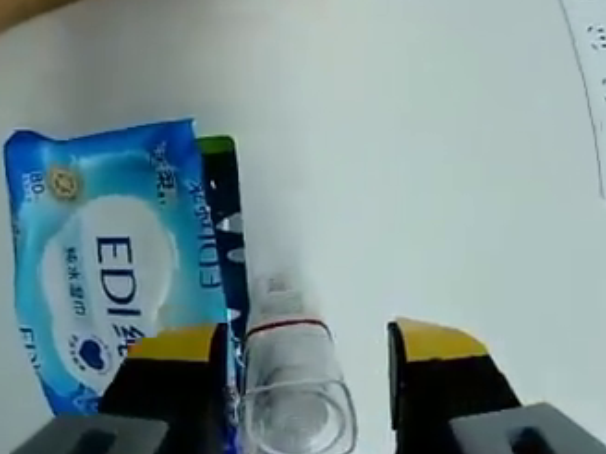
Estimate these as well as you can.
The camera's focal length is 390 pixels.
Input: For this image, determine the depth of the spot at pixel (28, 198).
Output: Roughly 15.6 cm from the viewpoint.
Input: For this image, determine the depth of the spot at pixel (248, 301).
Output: Roughly 20.2 cm from the viewpoint.
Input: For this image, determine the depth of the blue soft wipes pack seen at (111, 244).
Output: Roughly 15.9 cm from the viewpoint.
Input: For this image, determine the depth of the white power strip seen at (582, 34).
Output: Roughly 20.8 cm from the viewpoint.
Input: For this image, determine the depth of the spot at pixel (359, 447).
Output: Roughly 22.0 cm from the viewpoint.
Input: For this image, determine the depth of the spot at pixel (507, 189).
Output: Roughly 21.2 cm from the viewpoint.
